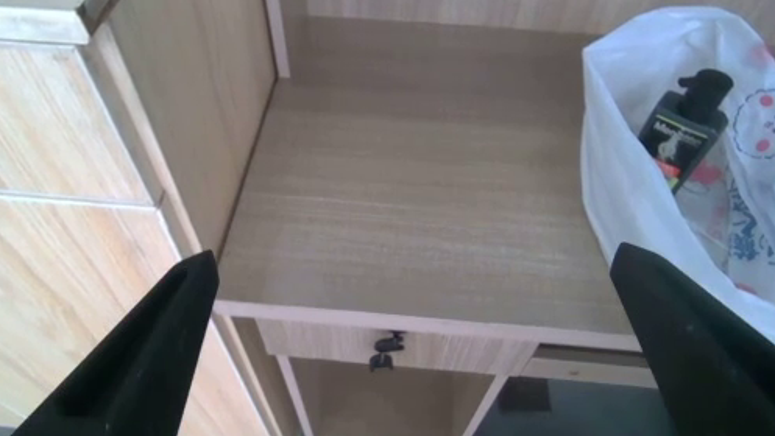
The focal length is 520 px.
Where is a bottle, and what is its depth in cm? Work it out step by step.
Pixel: (685, 123)
Endpoints: (660, 102), (714, 144)
Size in the image = √((714 - 660)² + (144 - 102)²) = 68 px
Physical size ≈ 5.9 cm
Depth = focal length · physical size / size in the image = 520 · 5.9 / 68 = 45.1 cm
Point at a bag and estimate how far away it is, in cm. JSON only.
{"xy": [741, 229], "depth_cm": 48.8}
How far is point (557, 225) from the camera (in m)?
0.504
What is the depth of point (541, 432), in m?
1.066
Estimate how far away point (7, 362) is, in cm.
69.5
